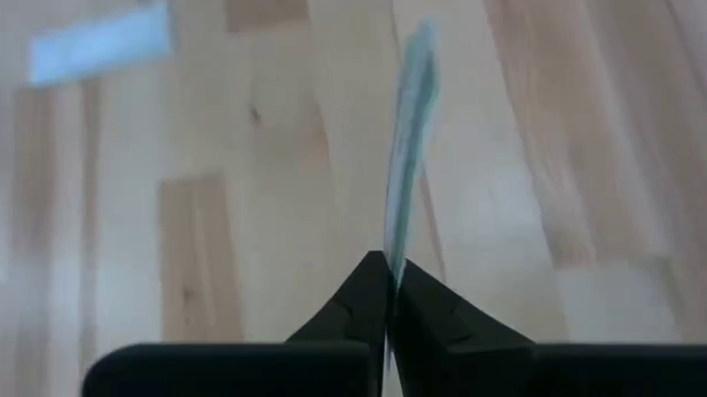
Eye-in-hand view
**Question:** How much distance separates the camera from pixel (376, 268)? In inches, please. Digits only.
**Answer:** 3.7

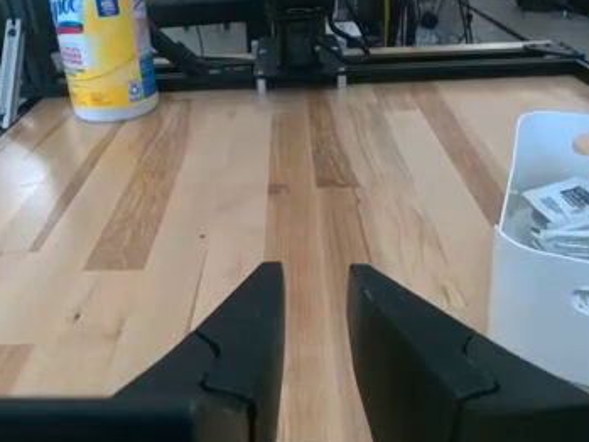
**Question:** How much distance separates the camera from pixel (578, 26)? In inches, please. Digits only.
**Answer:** 142.3

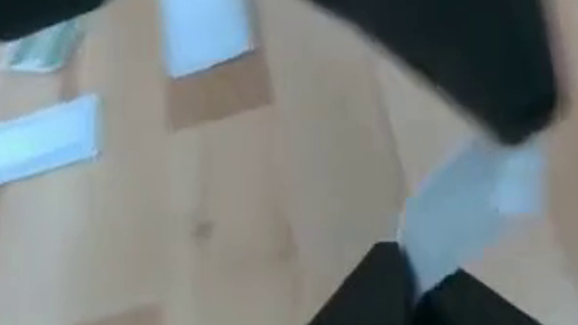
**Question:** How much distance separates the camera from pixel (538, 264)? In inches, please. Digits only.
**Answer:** 7.4

